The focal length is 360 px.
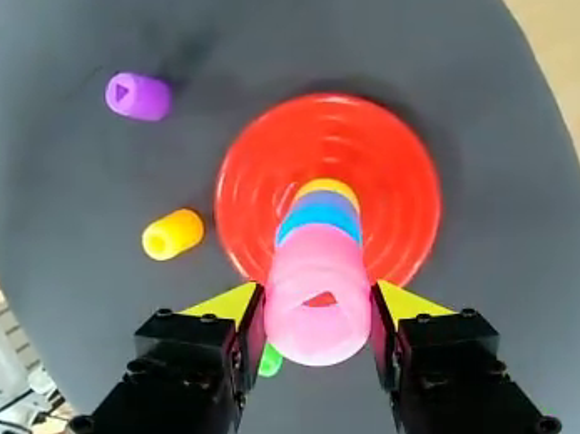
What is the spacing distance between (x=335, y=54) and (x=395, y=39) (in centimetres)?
4.9

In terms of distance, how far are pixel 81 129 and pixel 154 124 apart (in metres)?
0.093

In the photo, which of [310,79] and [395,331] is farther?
[310,79]

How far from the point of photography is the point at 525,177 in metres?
0.244

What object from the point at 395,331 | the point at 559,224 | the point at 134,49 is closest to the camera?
the point at 395,331

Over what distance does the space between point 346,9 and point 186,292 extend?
0.283 m

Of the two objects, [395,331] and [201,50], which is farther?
[201,50]

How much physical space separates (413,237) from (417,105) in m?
0.101

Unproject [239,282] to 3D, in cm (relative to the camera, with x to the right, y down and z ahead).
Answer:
(-4.4, 5.8, 30.3)

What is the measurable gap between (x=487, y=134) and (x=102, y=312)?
414mm

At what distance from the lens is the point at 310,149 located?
0.249m

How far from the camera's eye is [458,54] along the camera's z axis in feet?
0.764

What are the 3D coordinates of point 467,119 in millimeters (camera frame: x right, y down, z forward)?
(138, -73, 243)

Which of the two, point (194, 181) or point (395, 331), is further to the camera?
point (194, 181)

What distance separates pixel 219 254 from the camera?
30.1 cm

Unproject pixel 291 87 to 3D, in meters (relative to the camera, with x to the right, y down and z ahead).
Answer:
(0.000, -0.100, 0.261)

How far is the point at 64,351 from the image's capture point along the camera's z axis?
1.239 feet

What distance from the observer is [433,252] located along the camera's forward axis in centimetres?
27.0

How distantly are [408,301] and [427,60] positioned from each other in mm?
213

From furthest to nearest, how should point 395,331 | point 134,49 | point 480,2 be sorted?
1. point 134,49
2. point 480,2
3. point 395,331

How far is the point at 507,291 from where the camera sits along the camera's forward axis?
267mm

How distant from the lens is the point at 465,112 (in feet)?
0.795

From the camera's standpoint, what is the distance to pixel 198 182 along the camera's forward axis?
29.0 cm
